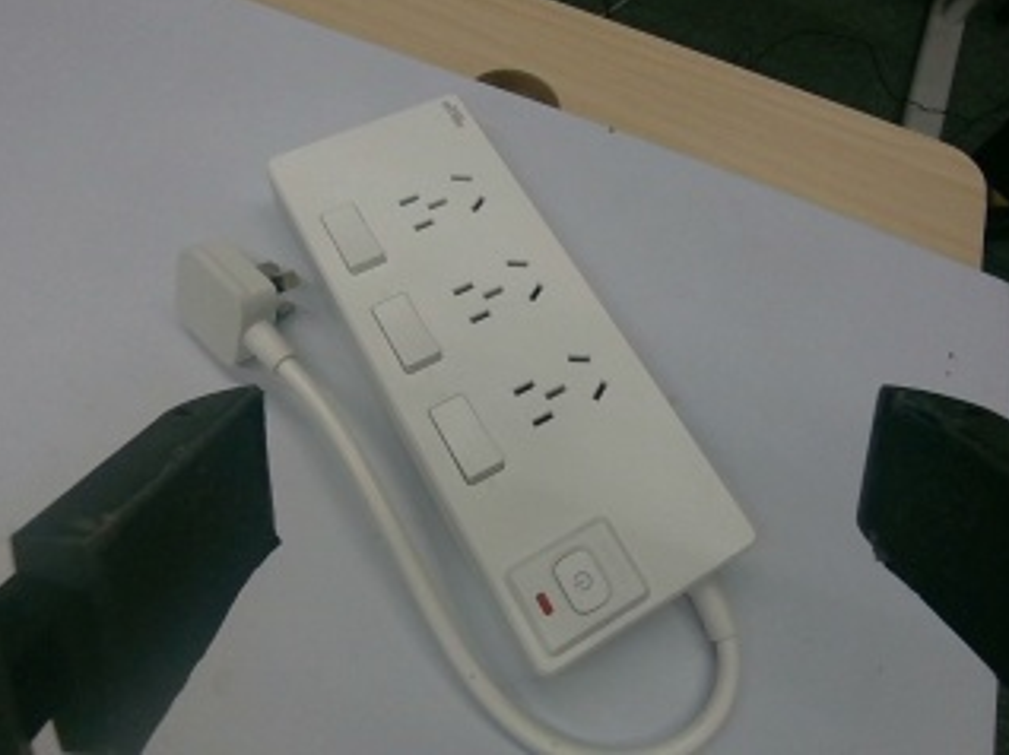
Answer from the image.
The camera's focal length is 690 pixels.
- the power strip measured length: 209 millimetres
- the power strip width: 85 millimetres
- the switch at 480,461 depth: 224 millimetres
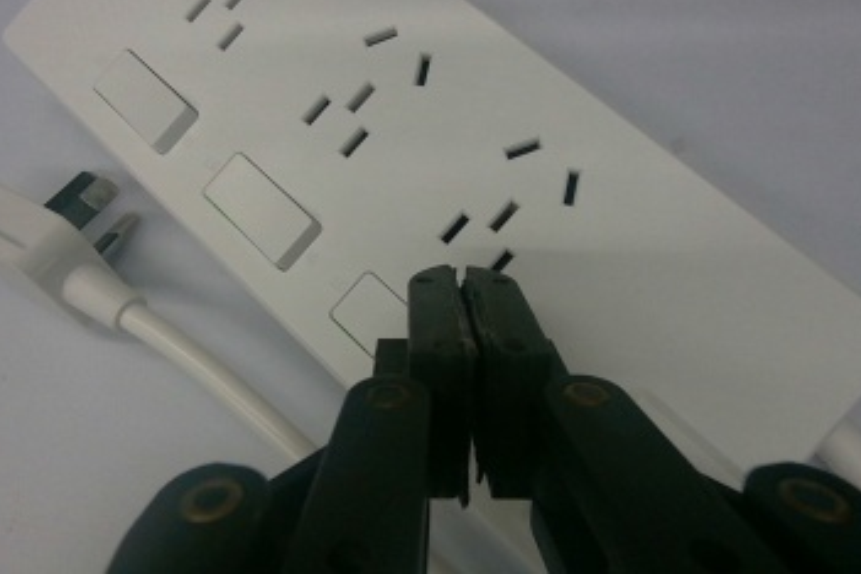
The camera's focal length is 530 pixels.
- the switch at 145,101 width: 13 millimetres
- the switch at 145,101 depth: 132 millimetres
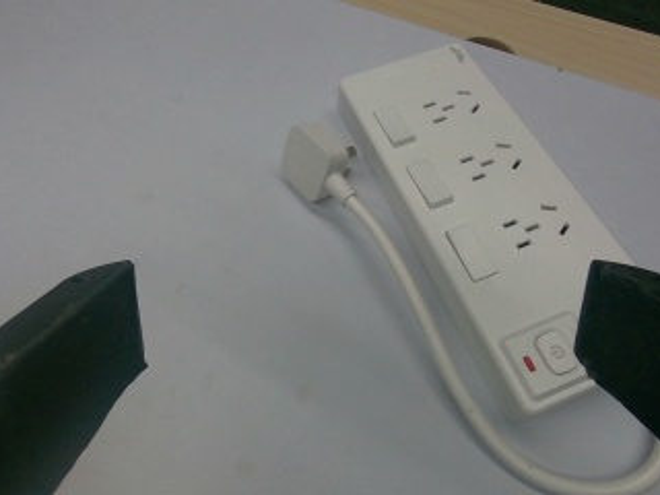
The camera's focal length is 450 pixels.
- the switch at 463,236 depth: 224 millimetres
